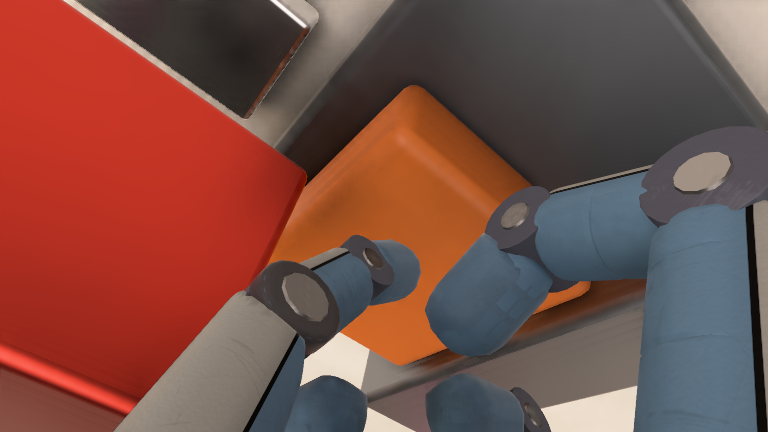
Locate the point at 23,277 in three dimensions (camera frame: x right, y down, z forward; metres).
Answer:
(-0.079, 0.013, 0.097)

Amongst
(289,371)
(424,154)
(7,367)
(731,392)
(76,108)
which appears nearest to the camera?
(731,392)

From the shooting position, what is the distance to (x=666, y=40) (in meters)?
0.186

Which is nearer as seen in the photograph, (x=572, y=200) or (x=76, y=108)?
(x=572, y=200)

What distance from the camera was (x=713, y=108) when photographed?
202mm

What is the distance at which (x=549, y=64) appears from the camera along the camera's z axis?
202 millimetres

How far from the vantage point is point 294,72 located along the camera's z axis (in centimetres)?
26.2

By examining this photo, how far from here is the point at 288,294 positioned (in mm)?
78

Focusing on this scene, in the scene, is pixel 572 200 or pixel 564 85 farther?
pixel 564 85

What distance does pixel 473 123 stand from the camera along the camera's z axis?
0.755 ft

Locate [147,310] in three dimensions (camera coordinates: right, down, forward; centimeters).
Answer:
(-5.8, 2.3, 10.9)

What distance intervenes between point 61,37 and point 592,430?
1.961ft

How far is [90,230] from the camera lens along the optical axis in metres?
0.110

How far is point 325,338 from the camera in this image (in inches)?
3.10

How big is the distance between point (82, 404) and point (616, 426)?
1.823ft

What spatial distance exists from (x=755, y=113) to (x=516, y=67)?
0.110m

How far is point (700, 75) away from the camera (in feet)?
0.635

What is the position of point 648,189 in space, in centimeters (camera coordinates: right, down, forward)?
(4.0, -0.4, 6.7)

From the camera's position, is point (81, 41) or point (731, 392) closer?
point (731, 392)

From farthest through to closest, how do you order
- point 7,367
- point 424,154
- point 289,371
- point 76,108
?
point 424,154 > point 76,108 > point 7,367 > point 289,371

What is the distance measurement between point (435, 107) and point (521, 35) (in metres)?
0.048

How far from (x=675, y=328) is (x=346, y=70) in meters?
0.201

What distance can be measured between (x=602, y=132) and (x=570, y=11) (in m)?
0.064
